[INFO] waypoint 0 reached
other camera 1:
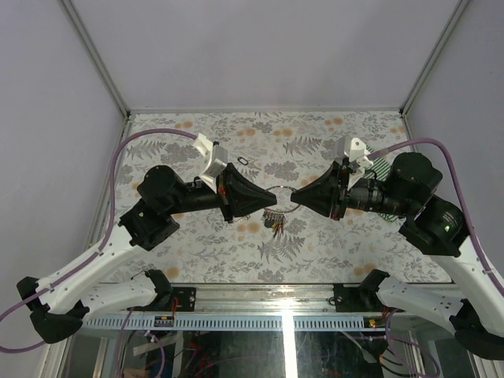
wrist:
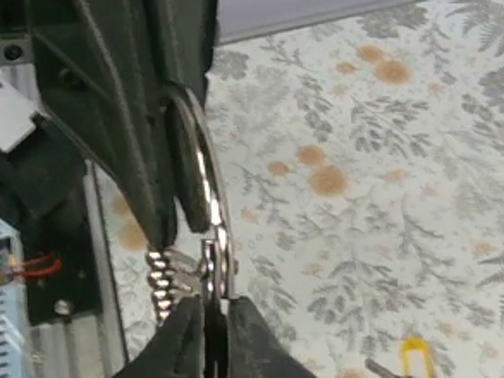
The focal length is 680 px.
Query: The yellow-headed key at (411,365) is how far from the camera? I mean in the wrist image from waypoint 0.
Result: Estimated at 0.573 m.
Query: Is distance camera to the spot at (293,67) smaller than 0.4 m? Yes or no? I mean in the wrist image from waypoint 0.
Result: No
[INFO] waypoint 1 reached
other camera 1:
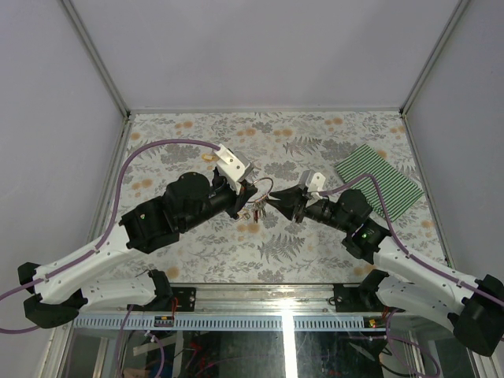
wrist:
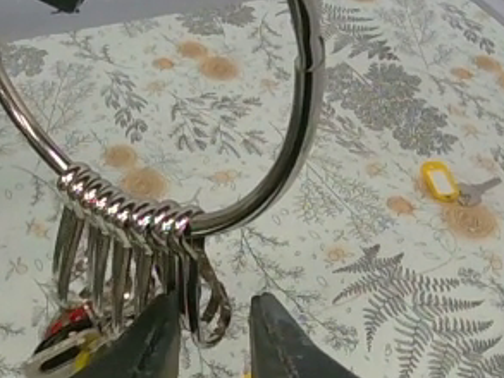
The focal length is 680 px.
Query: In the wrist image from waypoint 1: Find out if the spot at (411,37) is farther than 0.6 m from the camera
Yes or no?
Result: Yes
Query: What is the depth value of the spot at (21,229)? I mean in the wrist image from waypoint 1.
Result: Somewhere near 0.498 m.
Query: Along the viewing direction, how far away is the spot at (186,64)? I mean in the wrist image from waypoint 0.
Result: Maybe 0.172 m.
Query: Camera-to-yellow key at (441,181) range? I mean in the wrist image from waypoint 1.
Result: It's roughly 0.578 m from the lens.
